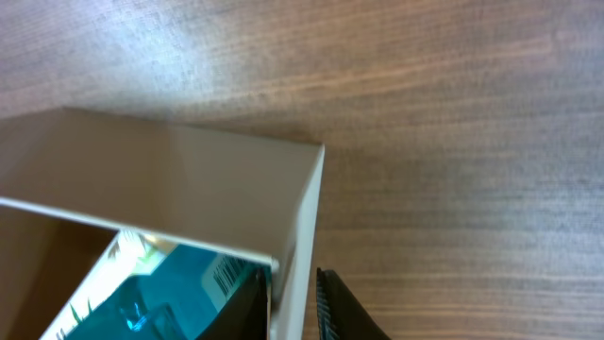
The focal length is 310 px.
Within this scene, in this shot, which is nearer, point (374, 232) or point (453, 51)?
point (453, 51)

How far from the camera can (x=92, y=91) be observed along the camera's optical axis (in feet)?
0.65

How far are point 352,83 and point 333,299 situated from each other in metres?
0.12

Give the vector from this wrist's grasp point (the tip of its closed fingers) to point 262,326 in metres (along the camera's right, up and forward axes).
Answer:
(-0.009, -0.007, -0.014)

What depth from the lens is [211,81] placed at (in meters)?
0.18

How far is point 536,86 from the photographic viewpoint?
144 millimetres

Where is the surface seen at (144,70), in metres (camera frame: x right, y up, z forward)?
(-0.093, 0.060, 0.184)

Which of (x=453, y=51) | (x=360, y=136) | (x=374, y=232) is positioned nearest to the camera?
(x=453, y=51)

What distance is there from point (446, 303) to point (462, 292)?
0.045ft

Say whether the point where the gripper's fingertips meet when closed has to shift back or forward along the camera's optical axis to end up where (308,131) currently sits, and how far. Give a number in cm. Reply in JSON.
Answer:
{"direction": "forward", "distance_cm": 8.2}

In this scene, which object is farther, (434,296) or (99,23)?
(434,296)

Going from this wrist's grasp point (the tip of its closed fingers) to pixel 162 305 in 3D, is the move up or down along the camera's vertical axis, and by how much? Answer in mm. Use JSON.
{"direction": "down", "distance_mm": 18}

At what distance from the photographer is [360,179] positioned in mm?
181

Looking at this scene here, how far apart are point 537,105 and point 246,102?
14.9 centimetres

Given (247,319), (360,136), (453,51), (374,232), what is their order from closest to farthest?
(247,319) → (453,51) → (360,136) → (374,232)

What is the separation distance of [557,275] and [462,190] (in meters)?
0.08

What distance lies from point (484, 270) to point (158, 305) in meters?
0.18

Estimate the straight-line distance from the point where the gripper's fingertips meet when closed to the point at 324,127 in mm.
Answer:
99

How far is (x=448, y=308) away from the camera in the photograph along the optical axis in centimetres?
20.2

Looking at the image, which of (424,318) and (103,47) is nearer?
(103,47)

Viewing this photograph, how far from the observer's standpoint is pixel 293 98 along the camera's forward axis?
6.73 inches

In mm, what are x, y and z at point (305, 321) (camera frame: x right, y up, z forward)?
(5, -117, 233)

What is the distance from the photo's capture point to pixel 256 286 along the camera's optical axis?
0.08m

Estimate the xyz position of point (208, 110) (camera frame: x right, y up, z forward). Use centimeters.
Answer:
(-5.5, 3.6, 18.5)

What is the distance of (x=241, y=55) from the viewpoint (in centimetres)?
16.8

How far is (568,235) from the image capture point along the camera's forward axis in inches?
6.57

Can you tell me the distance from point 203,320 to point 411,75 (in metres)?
0.15
